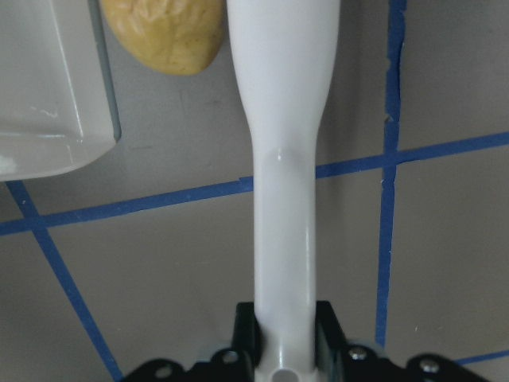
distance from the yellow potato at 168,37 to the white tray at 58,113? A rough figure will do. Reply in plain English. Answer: Just about 10 cm.
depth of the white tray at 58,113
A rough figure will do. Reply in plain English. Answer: Estimated at 21 cm.
